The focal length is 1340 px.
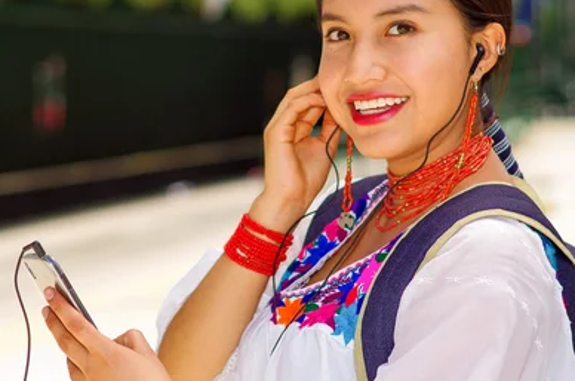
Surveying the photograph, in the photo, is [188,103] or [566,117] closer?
[188,103]

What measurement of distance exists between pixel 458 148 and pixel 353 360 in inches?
15.2

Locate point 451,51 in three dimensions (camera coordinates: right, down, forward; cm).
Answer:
(26, -22, 209)

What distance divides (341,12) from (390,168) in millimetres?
315

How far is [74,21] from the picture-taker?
48.2 ft

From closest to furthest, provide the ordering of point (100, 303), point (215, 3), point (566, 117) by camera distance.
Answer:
point (100, 303) → point (566, 117) → point (215, 3)

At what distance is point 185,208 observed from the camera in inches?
576

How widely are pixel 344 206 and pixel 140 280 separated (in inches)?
272

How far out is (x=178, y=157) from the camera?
1777 centimetres

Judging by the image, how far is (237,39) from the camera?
64.0 feet

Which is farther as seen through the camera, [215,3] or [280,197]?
[215,3]

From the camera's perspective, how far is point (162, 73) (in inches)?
672

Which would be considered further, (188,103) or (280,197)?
(188,103)

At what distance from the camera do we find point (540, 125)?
92.3 feet

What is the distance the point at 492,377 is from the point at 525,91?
22.5m

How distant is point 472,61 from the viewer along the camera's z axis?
214 cm

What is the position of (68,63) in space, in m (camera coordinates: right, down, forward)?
(-2.41, -1.41, 14.66)

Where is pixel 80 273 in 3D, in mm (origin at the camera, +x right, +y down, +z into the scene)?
(-1537, 617, 9909)

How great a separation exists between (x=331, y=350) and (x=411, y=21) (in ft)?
1.72

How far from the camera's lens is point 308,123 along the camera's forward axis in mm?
2527

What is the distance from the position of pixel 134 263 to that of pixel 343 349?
853cm

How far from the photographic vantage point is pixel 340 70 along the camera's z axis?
2187 millimetres

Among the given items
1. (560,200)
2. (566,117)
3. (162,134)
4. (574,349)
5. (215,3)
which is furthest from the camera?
(215,3)
